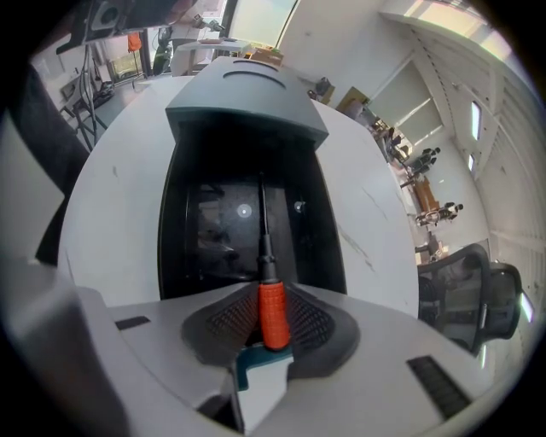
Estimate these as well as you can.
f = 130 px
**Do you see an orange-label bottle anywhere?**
no

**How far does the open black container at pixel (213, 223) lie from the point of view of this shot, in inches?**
5.1

